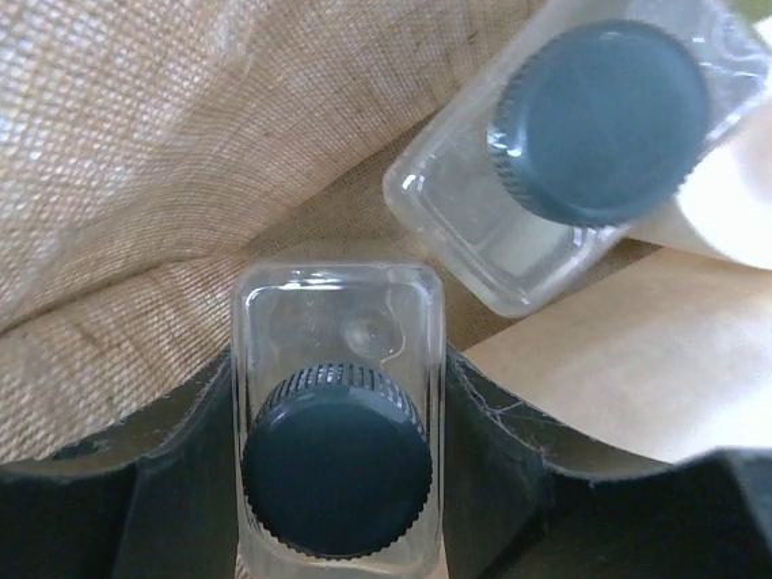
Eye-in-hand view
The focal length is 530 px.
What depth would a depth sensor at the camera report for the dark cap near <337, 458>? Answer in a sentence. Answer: The dark cap near <337, 458> lies at roughly 0.098 m from the camera.
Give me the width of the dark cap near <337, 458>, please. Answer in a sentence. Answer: The dark cap near <337, 458> has a width of 0.035 m.
